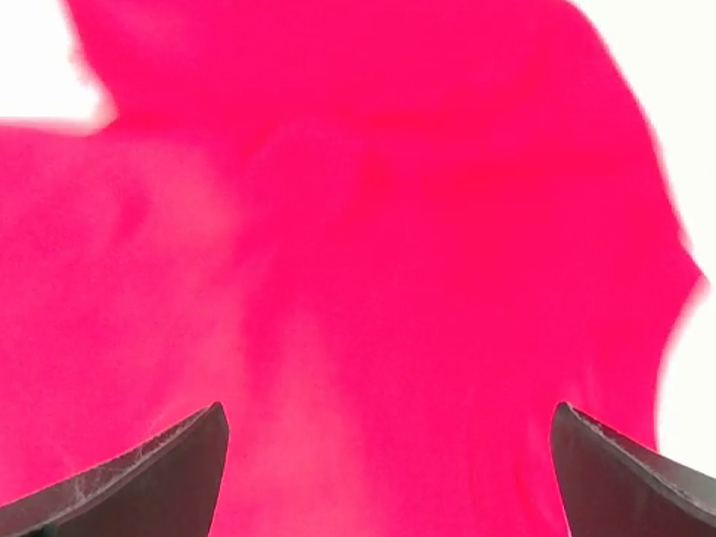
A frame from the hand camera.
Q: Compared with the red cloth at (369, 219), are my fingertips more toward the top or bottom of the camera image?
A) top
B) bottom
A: B)
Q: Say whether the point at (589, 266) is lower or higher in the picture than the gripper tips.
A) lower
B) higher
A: B)
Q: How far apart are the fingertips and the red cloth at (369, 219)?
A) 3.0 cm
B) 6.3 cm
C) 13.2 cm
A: C)
